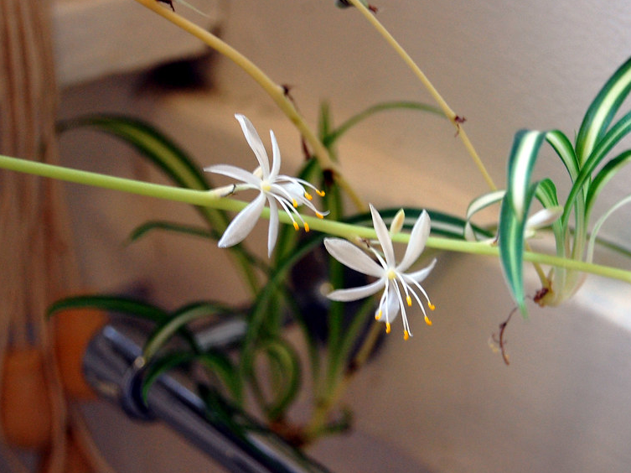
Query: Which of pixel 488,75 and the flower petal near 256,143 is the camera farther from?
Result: pixel 488,75
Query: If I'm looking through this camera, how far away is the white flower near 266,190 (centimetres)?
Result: 19.5
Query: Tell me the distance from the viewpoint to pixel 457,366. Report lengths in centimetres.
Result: 33.0
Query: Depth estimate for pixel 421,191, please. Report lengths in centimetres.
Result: 33.4
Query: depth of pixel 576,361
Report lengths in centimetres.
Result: 29.3
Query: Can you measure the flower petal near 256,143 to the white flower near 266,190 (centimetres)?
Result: 1.0
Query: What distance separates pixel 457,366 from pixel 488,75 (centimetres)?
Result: 10.0
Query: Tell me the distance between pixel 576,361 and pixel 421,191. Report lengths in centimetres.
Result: 8.2
